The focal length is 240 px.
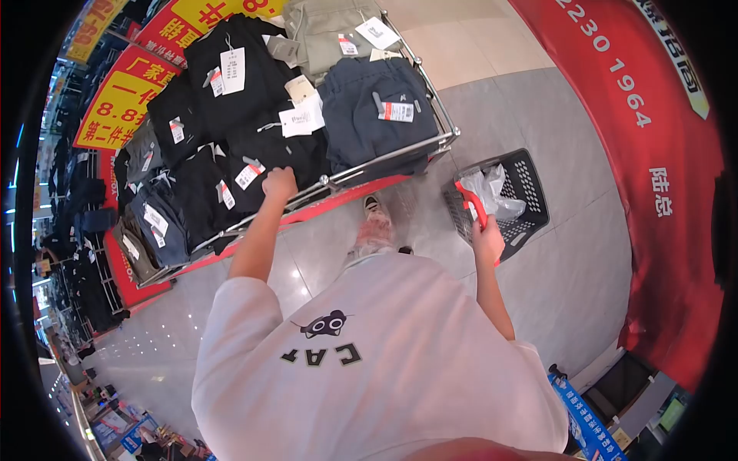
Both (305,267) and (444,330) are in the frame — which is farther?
(305,267)

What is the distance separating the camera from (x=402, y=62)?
49.1 cm

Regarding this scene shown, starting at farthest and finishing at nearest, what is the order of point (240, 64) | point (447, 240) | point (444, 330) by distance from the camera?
point (447, 240) → point (240, 64) → point (444, 330)

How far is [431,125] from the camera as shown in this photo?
22.34 inches

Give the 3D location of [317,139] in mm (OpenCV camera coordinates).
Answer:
(-145, -248, 604)

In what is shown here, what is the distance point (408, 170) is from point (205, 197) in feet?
2.112

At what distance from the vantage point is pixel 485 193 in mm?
1163

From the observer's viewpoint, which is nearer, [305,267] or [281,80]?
[281,80]

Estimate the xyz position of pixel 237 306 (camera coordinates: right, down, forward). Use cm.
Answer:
(-17.2, 9.8, 26.0)

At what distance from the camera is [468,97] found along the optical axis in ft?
4.402

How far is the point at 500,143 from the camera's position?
4.406 feet

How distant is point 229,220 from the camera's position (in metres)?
0.628

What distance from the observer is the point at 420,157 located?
650 mm

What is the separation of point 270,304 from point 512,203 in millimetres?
1210

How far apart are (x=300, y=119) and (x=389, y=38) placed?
14.44 inches

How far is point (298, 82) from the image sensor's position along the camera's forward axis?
1.861 ft

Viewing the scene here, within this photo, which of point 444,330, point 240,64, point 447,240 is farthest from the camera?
point 447,240

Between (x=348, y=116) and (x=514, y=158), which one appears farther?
(x=514, y=158)

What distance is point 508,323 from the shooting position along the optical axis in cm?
40.6

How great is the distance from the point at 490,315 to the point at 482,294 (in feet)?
0.213

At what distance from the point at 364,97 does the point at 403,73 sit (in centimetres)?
11.9

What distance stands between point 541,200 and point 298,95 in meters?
1.093

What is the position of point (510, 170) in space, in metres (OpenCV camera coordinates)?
(0.740, -0.318, 1.064)
